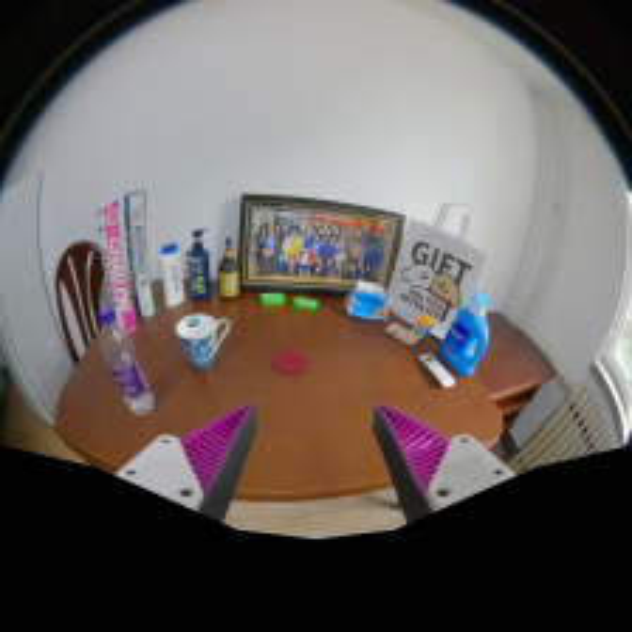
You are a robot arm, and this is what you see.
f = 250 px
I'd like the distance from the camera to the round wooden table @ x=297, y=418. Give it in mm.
456 millimeters from the camera.
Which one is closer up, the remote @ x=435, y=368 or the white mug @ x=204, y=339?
That's the white mug.
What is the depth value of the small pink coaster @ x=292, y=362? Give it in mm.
Around 592 millimeters.
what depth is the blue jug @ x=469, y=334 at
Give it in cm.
Somewhere near 59 centimeters.
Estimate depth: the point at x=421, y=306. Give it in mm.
Approximately 794 millimeters.
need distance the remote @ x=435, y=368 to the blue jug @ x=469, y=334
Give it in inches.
Somewhere around 5 inches.
